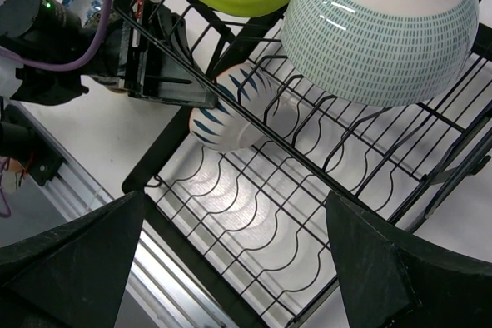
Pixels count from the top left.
(1) State whether the bowl at pixel (380,32) appears left or right of the gripper.
Solution: My answer: right.
(2) The bowl at pixel (380,32): how far in front of the fingers, along the direction the hand points? Report lengths in millimetres.
Solution: Approximately 64 millimetres.
